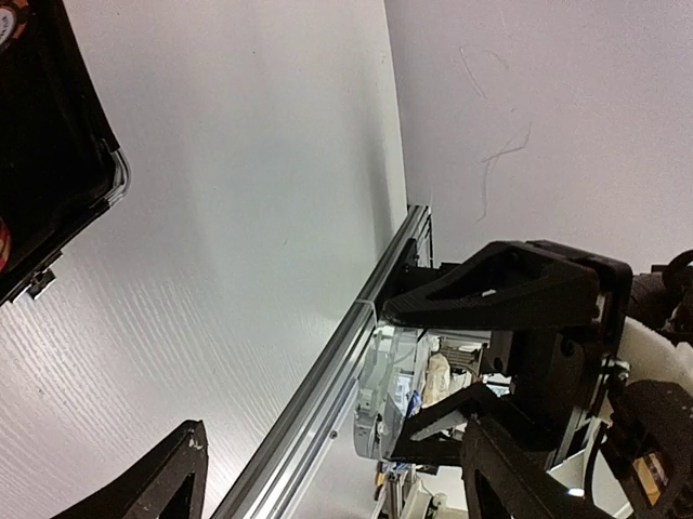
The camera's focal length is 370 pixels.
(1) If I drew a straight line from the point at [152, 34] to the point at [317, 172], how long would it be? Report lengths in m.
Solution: 0.217
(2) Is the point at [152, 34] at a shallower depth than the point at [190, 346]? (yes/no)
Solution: Yes
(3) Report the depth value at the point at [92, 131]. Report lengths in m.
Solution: 0.121
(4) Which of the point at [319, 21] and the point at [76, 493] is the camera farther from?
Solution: point at [319, 21]
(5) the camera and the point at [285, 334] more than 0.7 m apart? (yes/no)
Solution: No
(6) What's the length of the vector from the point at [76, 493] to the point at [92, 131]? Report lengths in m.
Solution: 0.190
